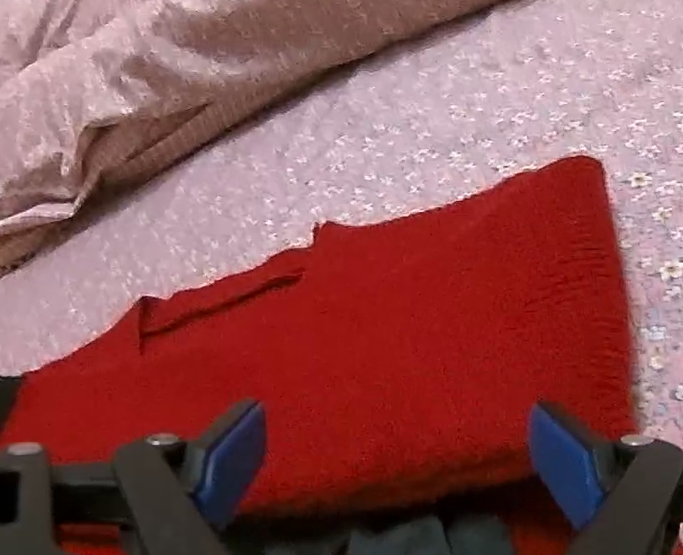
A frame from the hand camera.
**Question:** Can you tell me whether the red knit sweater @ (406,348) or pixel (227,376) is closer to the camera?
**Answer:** red knit sweater @ (406,348)

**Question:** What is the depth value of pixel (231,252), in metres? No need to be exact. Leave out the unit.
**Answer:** 0.45

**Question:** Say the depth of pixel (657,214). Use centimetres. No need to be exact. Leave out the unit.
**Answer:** 26

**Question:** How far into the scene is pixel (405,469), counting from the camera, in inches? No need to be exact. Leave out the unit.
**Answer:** 8

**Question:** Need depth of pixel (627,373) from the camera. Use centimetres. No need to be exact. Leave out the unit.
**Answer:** 19

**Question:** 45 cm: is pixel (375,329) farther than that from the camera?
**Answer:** No

